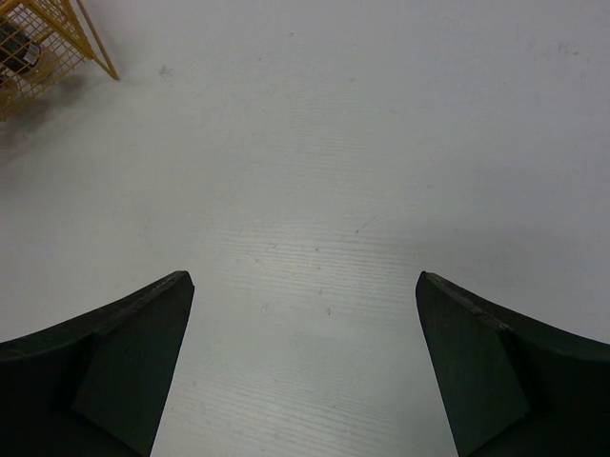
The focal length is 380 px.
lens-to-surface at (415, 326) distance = 27.4 cm
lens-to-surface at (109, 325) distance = 9.0 cm
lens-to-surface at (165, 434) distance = 30.0 cm
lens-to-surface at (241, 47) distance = 38.0 cm
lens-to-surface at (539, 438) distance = 7.1 cm
